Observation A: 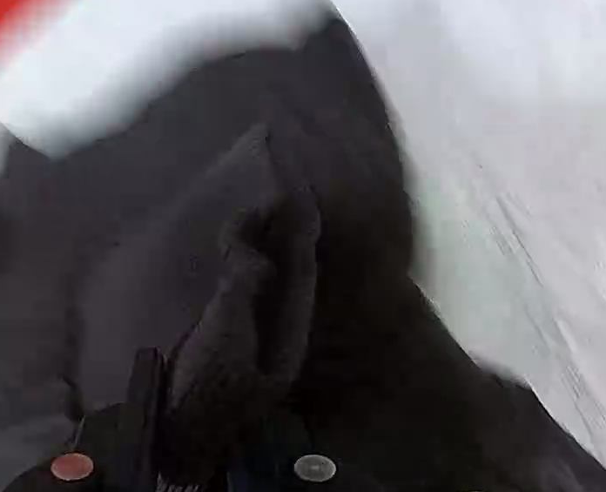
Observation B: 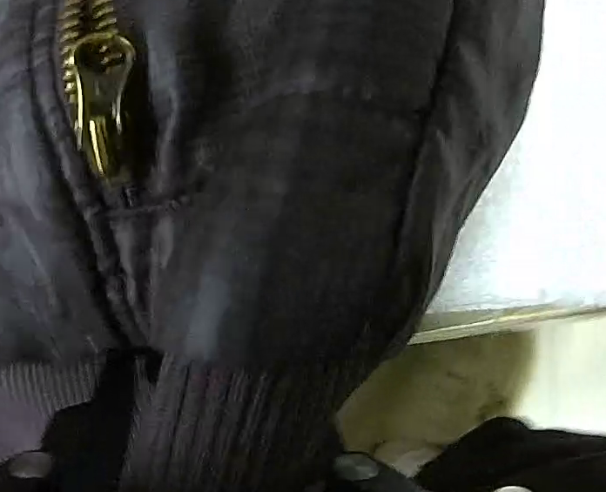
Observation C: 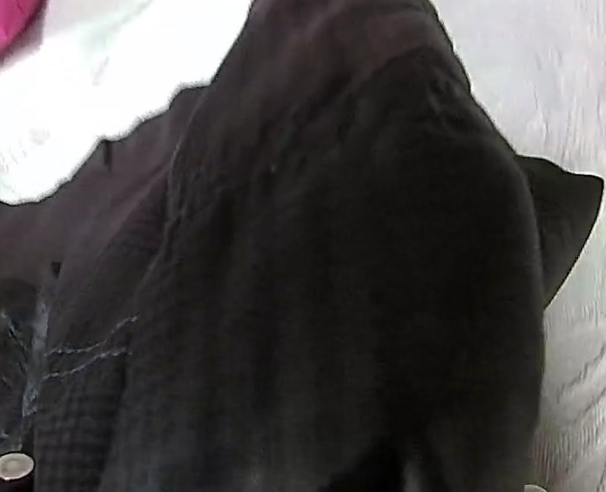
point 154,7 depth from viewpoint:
18.9 inches
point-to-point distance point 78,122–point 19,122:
4.9 inches
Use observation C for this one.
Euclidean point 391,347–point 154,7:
19.6 inches
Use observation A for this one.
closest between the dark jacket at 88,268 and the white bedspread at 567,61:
the white bedspread
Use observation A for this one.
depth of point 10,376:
8.4 inches
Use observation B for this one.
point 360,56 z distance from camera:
3.2 inches
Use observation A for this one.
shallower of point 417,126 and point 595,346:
point 595,346
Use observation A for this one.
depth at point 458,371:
5.5 inches
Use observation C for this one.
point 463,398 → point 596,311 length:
4.2 inches
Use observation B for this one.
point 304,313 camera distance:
3.0 inches
